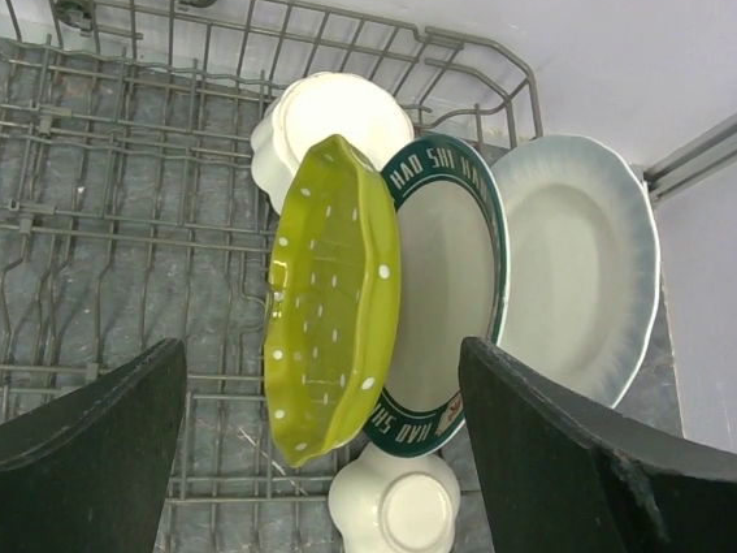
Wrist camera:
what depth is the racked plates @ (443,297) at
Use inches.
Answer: Roughly 13.8 in.
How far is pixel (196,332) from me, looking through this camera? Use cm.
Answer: Roughly 41.0 cm.
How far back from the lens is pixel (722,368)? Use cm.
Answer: I'd estimate 55.8 cm.
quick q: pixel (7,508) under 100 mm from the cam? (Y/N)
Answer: Y
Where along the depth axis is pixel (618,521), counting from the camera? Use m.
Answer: I'd say 0.071 m.
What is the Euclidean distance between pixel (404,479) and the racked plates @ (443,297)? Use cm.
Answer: 12.6 cm
